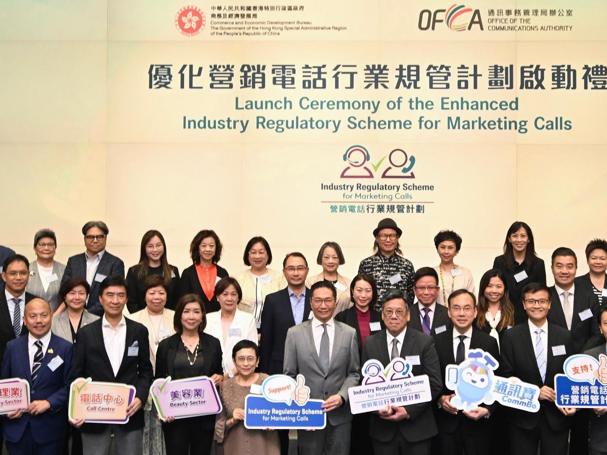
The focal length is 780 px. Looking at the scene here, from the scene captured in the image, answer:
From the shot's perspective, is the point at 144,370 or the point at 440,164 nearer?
the point at 144,370

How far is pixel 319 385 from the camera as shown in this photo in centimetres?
476

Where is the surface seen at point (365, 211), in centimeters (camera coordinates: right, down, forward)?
(60, -15, 749)

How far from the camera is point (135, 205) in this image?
25.3 feet

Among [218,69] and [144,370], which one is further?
[218,69]

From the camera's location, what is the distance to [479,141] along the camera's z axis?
7399mm

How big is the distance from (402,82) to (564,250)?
287cm

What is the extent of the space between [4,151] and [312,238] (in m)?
3.02

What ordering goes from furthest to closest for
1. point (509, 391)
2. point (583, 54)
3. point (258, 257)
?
point (583, 54) > point (258, 257) > point (509, 391)

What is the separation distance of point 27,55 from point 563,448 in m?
6.13

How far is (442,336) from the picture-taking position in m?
4.88

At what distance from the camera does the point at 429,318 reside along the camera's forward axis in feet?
17.1

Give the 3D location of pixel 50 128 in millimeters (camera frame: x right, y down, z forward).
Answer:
(-2365, -918, 7846)

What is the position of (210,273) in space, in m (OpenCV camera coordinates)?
(-0.68, 0.35, 5.93)

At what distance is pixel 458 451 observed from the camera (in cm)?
470

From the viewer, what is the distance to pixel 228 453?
4.69 m

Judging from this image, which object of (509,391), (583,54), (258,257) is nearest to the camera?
(509,391)

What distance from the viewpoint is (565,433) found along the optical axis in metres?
4.56

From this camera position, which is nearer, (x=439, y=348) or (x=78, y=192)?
(x=439, y=348)

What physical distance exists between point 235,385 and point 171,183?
10.9 feet

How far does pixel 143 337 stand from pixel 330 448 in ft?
4.39

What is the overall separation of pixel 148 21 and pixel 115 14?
1.02 feet

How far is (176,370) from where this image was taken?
4717mm
